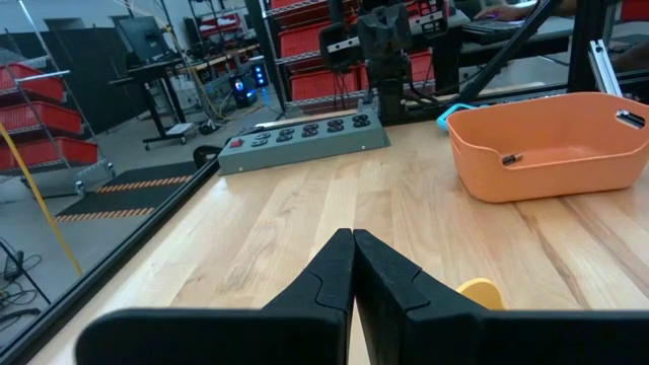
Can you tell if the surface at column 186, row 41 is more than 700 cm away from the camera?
no
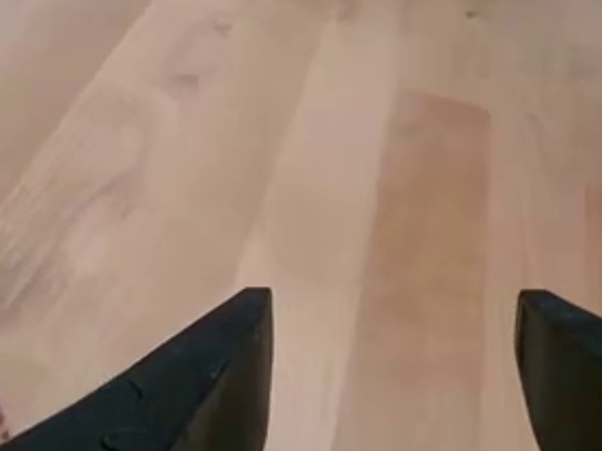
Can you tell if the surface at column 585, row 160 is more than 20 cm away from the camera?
yes
